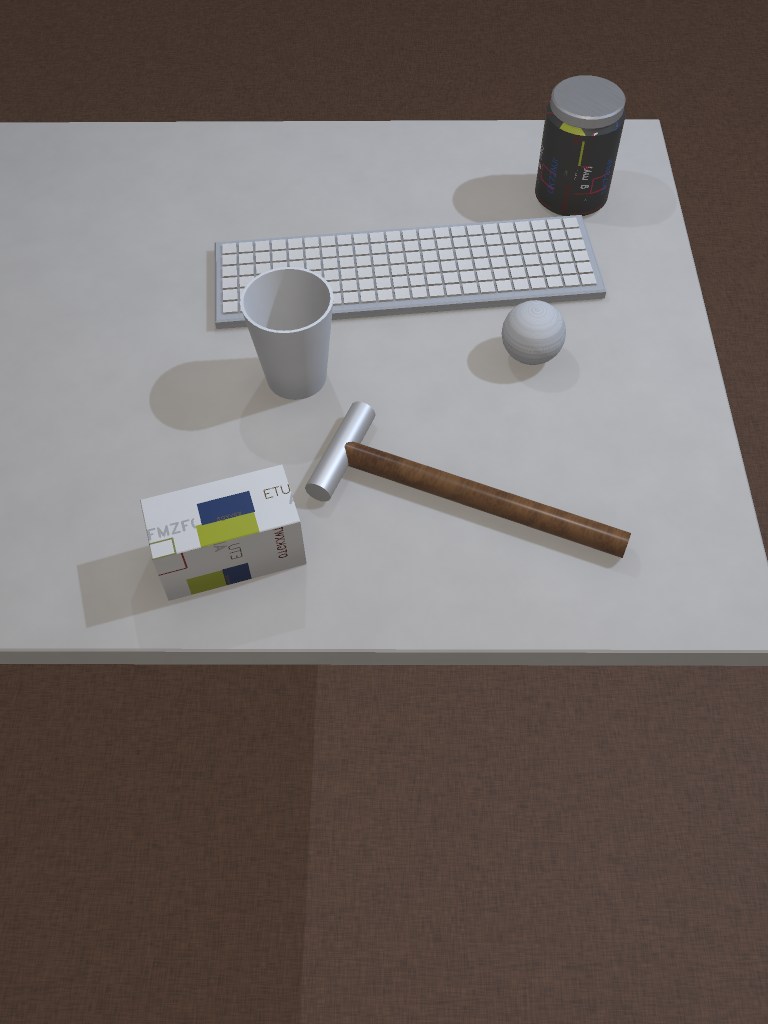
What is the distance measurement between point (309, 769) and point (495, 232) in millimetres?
943

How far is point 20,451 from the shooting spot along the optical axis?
3.244 feet

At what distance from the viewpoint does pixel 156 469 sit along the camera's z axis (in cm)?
97.4

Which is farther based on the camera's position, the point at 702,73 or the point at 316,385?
the point at 702,73

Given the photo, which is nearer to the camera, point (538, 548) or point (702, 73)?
point (538, 548)

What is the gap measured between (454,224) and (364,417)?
0.316 meters

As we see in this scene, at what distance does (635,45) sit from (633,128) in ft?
5.928

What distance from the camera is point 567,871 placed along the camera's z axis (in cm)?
154.5

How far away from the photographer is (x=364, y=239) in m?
1.135

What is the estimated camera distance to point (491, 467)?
3.187ft

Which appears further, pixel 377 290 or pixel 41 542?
pixel 377 290

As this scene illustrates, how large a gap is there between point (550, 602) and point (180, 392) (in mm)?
443

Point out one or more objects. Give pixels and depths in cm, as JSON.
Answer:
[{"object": "keyboard", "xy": [423, 267], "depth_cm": 111.2}, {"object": "box", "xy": [223, 532], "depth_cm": 84.5}]

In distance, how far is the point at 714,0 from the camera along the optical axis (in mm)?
2948

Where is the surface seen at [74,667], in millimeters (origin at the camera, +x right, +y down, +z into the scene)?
(-553, 278, 1749)

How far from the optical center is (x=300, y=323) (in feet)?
3.349

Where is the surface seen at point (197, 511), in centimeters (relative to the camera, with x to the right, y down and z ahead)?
(-16.3, 0.0, 85.7)

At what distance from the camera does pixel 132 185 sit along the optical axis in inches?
48.02
